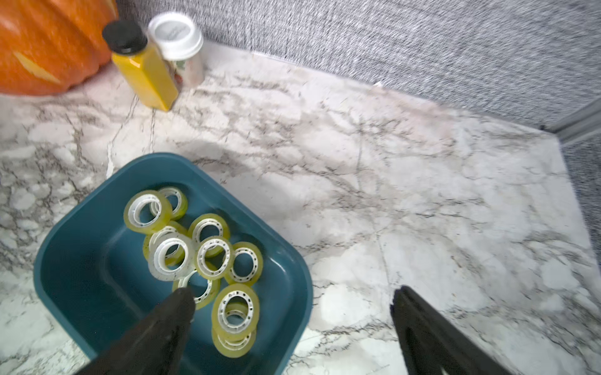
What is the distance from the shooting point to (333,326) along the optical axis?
0.842 feet

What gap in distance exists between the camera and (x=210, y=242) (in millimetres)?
246

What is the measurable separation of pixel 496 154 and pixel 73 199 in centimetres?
68.5

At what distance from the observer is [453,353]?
0.210 ft

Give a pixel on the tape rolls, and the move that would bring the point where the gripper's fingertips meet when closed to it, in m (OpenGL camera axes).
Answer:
(214, 256), offset (-0.101, -0.037, -0.173)

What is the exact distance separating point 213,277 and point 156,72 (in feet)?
0.87

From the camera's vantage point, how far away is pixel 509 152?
396 millimetres

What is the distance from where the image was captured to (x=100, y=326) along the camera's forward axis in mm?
199

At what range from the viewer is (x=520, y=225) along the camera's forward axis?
0.34 m

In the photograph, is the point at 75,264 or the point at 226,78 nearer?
the point at 75,264

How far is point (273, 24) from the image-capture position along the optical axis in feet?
1.23

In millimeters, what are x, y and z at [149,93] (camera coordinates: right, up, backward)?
(-209, 122, -305)

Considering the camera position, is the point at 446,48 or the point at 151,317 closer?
the point at 151,317

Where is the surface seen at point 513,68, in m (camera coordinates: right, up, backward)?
(0.382, 0.185, -0.364)

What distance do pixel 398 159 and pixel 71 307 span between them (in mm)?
443

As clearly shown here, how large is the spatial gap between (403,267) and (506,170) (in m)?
0.28

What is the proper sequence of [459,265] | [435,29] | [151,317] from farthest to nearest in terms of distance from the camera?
[435,29] > [459,265] > [151,317]

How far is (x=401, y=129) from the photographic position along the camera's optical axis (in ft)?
1.27
